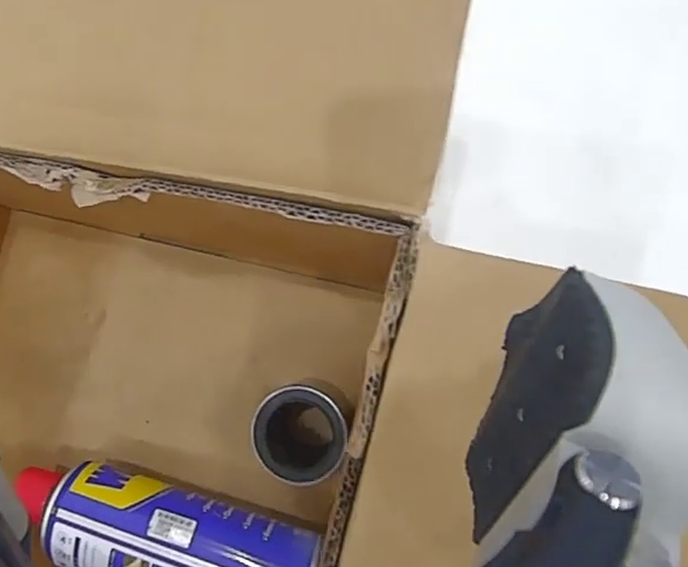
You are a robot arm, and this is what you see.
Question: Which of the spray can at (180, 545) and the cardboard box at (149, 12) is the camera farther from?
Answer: The spray can sits farther back.

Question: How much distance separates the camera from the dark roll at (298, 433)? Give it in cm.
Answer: It's roughly 32.6 cm from the lens.

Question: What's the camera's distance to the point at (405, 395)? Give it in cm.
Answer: Roughly 21.3 cm.

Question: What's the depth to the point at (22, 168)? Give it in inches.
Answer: I'd say 9.3 in.

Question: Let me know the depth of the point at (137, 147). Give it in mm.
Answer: The point at (137, 147) sits about 217 mm away.

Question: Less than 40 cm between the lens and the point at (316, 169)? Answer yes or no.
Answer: yes

